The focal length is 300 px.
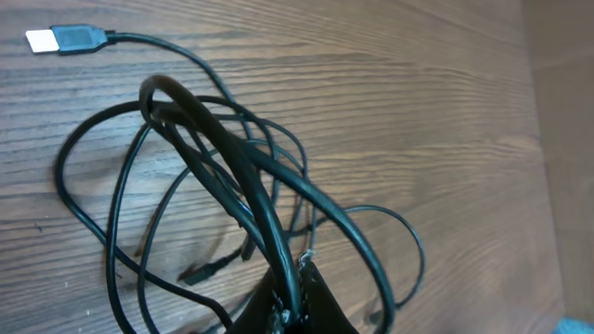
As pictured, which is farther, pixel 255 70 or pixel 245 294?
pixel 255 70

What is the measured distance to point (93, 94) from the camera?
0.666 feet

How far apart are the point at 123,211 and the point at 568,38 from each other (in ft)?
3.011

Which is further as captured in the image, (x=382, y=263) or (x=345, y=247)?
(x=382, y=263)

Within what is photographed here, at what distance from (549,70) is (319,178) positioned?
2.387 ft

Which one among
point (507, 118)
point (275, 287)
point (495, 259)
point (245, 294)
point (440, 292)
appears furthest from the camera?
point (507, 118)

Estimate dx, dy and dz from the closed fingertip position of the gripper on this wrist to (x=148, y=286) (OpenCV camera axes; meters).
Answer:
(-0.105, 0.050, 0.117)

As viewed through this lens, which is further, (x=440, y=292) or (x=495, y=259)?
(x=495, y=259)

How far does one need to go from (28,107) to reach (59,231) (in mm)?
79

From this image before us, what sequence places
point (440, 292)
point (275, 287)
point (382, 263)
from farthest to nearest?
point (440, 292), point (382, 263), point (275, 287)

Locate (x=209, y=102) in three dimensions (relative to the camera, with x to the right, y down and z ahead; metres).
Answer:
(-0.074, -0.054, 0.251)

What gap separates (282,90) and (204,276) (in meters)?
0.180

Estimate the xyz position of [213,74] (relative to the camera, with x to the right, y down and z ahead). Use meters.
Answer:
(-0.070, -0.078, 0.252)

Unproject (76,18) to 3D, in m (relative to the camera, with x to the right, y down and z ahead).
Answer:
(-0.149, -0.101, 0.201)

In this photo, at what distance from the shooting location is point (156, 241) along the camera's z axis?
0.713ft

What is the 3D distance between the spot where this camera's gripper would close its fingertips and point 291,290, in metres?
0.024

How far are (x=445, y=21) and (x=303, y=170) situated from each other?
1.296ft

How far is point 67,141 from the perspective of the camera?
0.629 feet

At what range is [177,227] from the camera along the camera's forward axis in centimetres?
22.7

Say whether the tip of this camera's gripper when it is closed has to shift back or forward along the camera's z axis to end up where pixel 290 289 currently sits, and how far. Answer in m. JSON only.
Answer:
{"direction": "back", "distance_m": 0.024}

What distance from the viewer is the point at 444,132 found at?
46.1 cm

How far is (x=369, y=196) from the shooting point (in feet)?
1.153

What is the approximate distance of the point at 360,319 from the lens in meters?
0.327

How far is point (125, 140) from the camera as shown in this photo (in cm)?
21.2

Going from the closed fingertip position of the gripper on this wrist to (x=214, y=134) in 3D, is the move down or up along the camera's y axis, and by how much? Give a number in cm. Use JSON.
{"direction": "up", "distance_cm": 4.3}

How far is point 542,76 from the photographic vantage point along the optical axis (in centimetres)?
71.0

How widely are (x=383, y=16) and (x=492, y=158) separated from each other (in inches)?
13.49
